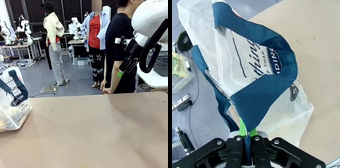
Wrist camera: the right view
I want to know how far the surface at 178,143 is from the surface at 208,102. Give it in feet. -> 3.0
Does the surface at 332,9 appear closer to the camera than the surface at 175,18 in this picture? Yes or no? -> Yes.
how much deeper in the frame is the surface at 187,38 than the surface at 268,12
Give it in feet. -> 4.4
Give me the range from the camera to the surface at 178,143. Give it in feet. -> 5.3
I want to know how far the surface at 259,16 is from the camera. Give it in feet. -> 1.4
